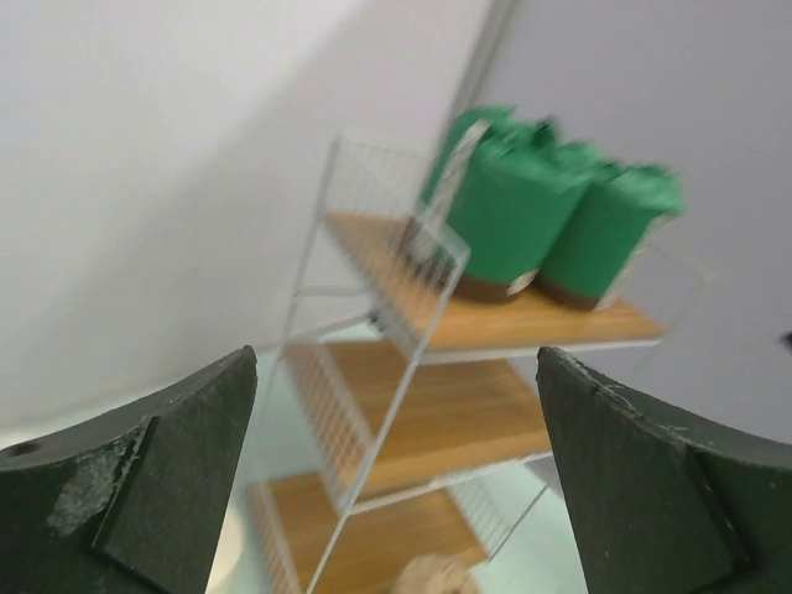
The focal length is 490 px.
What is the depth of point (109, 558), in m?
0.07
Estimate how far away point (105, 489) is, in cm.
7.4
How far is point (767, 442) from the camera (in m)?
0.08
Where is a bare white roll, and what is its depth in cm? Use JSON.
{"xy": [229, 545], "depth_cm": 47.0}
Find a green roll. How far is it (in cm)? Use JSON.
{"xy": [628, 201], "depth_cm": 38.4}
